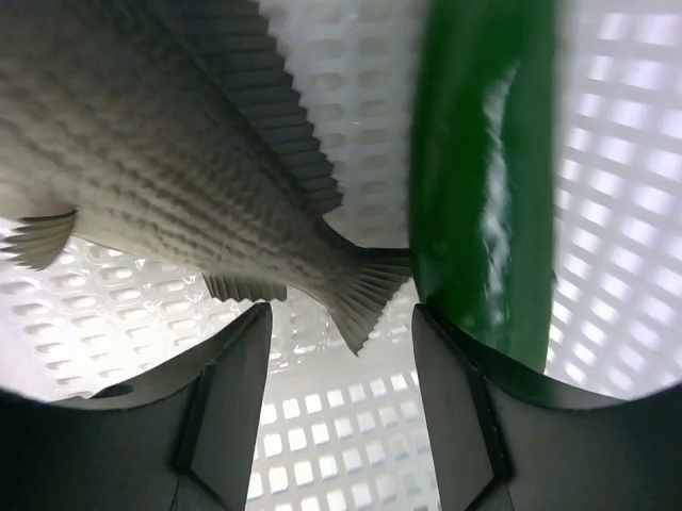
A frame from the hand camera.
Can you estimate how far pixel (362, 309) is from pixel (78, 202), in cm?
9.7
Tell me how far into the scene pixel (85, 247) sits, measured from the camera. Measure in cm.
13.3
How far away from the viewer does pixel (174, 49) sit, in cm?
9.3
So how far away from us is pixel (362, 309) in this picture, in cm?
15.6
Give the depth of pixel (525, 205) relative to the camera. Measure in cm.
11.4
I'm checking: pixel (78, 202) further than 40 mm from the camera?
Yes.
